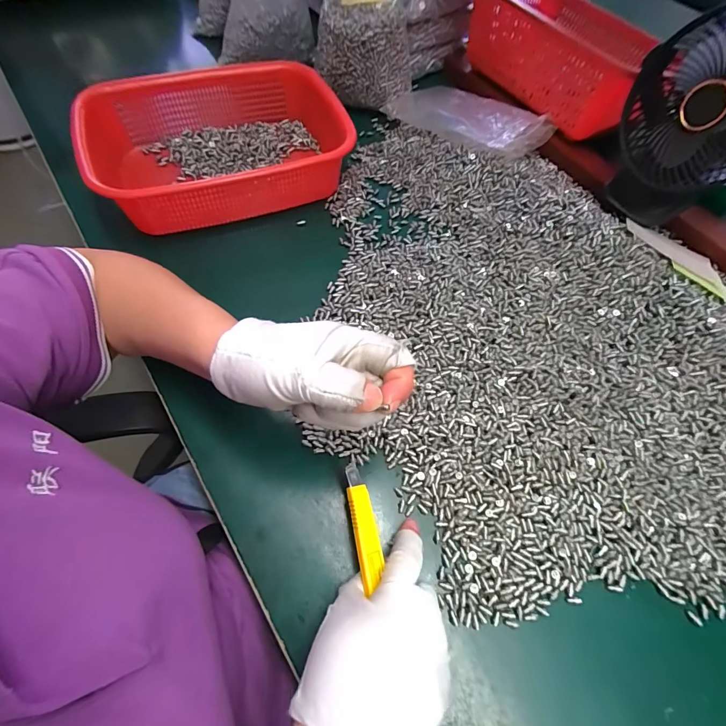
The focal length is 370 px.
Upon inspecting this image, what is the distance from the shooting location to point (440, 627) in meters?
0.24

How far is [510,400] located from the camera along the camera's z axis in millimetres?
352

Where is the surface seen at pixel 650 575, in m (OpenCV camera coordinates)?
(0.227, 0.168, 0.293)

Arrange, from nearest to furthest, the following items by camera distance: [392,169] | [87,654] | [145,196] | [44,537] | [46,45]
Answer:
1. [87,654]
2. [44,537]
3. [145,196]
4. [392,169]
5. [46,45]

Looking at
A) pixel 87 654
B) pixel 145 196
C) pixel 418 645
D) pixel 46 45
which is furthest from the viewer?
pixel 46 45

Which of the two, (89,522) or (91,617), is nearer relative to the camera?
(91,617)

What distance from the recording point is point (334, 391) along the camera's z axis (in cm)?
18.9

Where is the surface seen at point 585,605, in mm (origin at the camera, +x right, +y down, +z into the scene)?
(168, 184, 280)

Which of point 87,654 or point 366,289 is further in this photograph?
point 366,289

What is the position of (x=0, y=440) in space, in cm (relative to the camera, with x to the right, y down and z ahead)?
(-19.9, 4.3, 20.4)

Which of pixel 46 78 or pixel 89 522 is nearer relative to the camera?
pixel 89 522

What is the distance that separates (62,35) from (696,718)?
1169 millimetres

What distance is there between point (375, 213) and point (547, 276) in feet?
0.71

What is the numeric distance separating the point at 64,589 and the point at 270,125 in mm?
550

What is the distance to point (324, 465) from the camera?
32.0 centimetres

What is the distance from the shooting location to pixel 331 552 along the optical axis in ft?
0.95

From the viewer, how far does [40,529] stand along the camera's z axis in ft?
0.67

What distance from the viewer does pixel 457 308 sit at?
0.39m

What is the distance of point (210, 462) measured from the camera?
12.47 inches

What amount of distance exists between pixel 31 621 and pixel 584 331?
0.47 metres

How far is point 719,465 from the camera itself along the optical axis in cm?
33.5

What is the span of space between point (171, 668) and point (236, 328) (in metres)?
0.20

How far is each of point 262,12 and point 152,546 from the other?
26.49 inches
